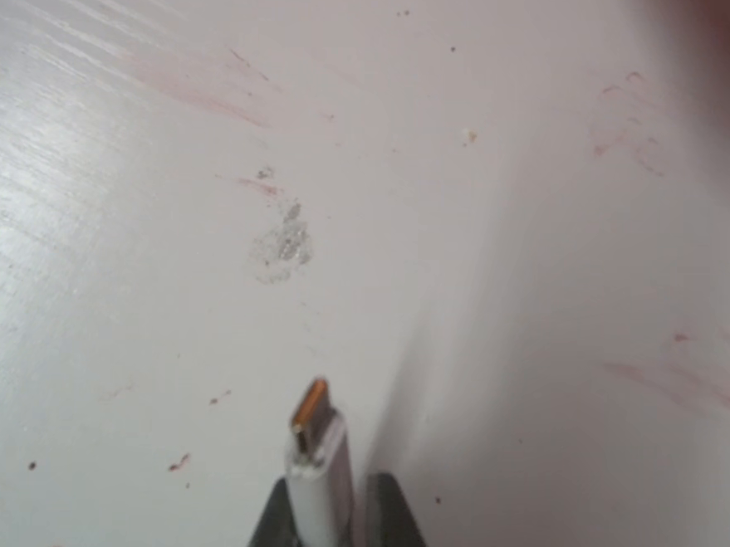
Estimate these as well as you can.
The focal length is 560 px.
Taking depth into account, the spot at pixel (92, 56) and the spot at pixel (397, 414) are 4.0 inches apart.
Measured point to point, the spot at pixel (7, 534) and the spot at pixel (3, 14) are 3.9 inches apart.
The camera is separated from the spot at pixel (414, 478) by 4.9 inches.
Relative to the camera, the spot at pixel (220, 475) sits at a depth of 4.5 inches.
